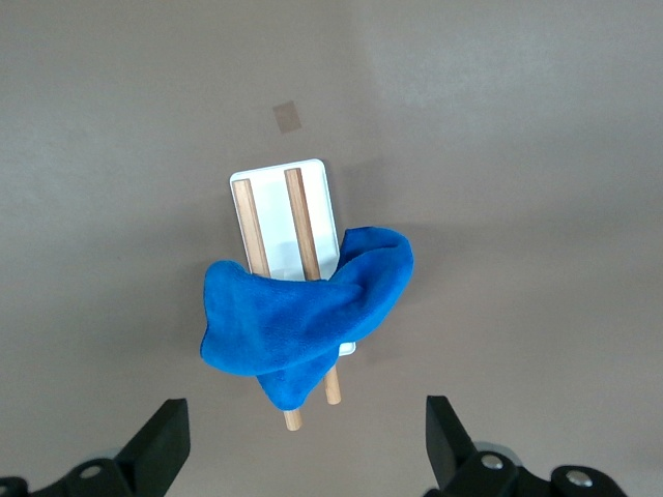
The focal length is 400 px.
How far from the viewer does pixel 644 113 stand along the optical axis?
455mm

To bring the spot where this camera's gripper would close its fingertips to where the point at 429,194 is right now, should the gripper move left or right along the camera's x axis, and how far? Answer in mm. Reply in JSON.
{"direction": "right", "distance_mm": 120}

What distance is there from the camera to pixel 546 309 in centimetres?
51.0

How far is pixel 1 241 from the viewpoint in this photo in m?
0.449

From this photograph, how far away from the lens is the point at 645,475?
23.09 inches

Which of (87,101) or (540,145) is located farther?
(540,145)

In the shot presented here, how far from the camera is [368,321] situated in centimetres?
34.9

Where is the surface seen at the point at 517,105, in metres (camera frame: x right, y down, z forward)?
(0.204, -0.165, 0.445)

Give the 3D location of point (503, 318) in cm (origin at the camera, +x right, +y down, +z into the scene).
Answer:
(21.6, 8.3, 51.0)

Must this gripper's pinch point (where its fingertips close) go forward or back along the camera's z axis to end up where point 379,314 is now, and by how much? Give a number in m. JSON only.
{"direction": "forward", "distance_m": 0.195}

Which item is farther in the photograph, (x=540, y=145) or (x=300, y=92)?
(x=540, y=145)

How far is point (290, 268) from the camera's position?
46.4cm

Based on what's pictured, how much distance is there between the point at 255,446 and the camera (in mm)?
536

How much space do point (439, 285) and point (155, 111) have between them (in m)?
0.378

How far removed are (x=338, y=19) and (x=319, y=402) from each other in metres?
0.453

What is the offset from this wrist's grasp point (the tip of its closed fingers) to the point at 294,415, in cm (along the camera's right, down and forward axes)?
(-2.8, 9.2, 21.6)

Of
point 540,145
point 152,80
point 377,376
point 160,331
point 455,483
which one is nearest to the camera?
point 455,483

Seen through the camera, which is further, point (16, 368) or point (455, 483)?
point (16, 368)

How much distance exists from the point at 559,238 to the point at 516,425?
26.6 cm

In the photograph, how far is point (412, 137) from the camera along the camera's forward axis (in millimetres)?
447

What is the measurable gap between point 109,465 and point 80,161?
1.383ft

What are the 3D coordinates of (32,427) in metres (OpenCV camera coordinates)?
(-0.385, 0.222, 0.508)

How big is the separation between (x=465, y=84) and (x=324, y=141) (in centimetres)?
16.6

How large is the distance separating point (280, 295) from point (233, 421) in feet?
0.926

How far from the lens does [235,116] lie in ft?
1.412

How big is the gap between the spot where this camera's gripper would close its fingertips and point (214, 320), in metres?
0.240

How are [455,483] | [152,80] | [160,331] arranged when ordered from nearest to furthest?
[455,483]
[152,80]
[160,331]
